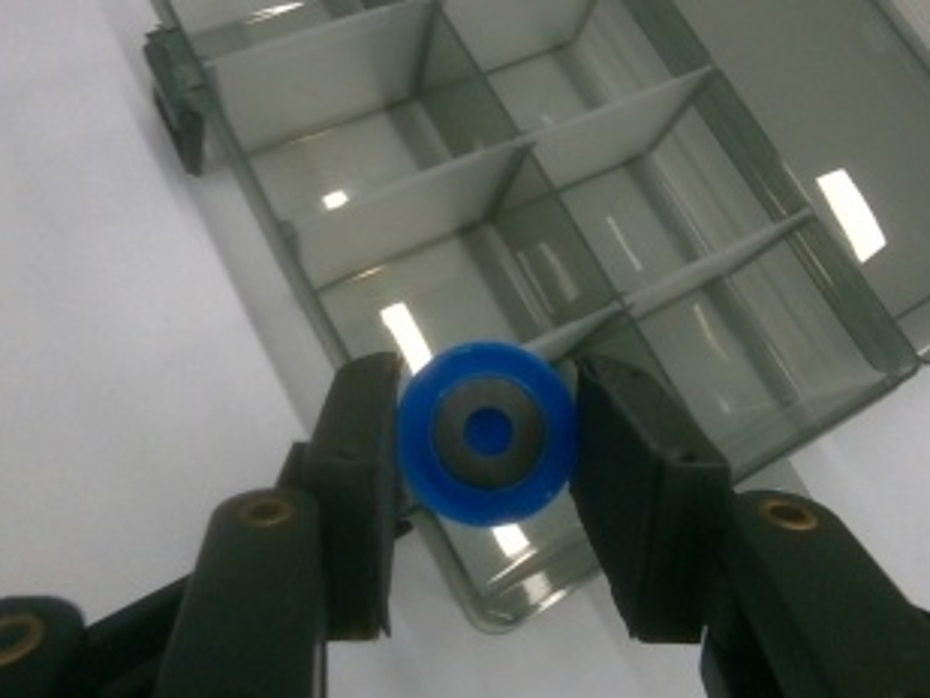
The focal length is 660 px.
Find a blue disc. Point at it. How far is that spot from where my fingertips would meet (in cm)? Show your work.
Where the fingertips would meet: at (477, 399), depth ≈ 11.2 cm
Blue disc: at (486, 434), depth ≈ 8.8 cm
Forward = object depth − fingertip depth = 8.8 − 11.2 = -2.4 cm
Right of the fingertips ≈ -0.1 cm
Down from the fingertips ≈ 0.3 cm
Straight-line distance = √(forward² + right² + down²) = √((-2.4)² + (-0.1)² + 0.3²) = 2.4 cm
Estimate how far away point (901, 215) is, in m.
0.226
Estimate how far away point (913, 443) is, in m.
0.205
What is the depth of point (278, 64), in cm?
16.7
